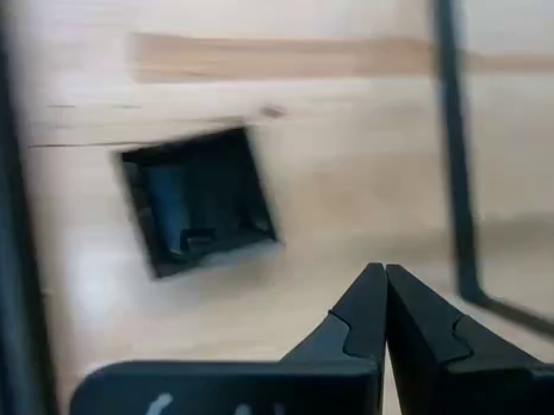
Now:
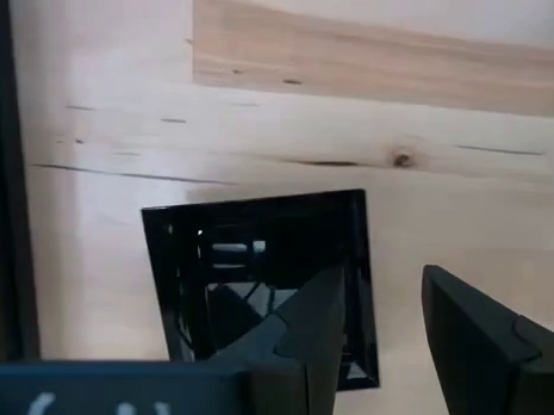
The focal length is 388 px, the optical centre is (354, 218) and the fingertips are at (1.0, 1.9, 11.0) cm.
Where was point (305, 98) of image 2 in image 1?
[205, 84]
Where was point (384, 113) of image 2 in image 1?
[255, 87]
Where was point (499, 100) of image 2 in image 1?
[322, 72]
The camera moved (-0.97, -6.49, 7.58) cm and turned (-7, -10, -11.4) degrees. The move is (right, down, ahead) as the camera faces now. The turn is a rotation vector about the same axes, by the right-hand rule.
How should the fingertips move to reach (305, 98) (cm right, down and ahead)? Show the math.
In image 1: (205, 84)
Lens distortion: small
With the camera's turn undone = (205, 84) rotated by (7, 10, 11.4) degrees = (306, 15)
Disparity in y = 15 - 98 = -83 px
Pixels from centre = 15 - 218 = -203 px
Depth = (focal length * move down - pixels from centre * move ahead) / disparity = (388 * (-6.49) - (-203) * 7.58) / (-83) = (-2518.12 - (-1538.74)) / (-83) = -979.38 / (-83) = 11.8 cm
Right of the camera = (x - centre x) * depth / focal length = (305 - 354) * 11.8 / 388 = -1.5 cm
Down from the camera = (y - centre y) * depth / focal length = (98 - 218) * 11.8 / 388 = -3.6 cm
Offset = (right, down, depth) - fingertips = (-1.5, -3.6, 11.8) - (1.0, 1.9, 11.0) = (-2.5, -5.5, 0.8) cm
If I closed now, would that point be between the fingertips? no
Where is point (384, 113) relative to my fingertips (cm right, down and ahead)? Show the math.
In image 1: (255, 87)
Lens distortion: small
With the camera's turn undone = (255, 87) rotated by (7, 10, 11.4) degrees = (354, 25)
Disparity in y = 25 - 113 = -88 px
Pixels from centre = 25 - 218 = -193 px
Depth = (focal length * move down - pixels from centre * move ahead) / disparity = (388 * (-6.49) - (-193) * 7.58) / (-88) = (-2518.12 - (-1462.94)) / (-88) = -1055.18 / (-88) = 12.0 cm
Right of the camera = (x - centre x) * depth / focal length = (384 - 354) * 12.0 / 388 = 0.9 cm
Down from the camera = (y - centre y) * depth / focal length = (113 - 218) * 12.0 / 388 = -3.2 cm
Offset = (right, down, depth) - fingertips = (0.9, -3.2, 12.0) - (1.0, 1.9, 11.0) = (-0.1, -5.1, 1.0) cm
If I closed now, would that point be between the fingertips? no
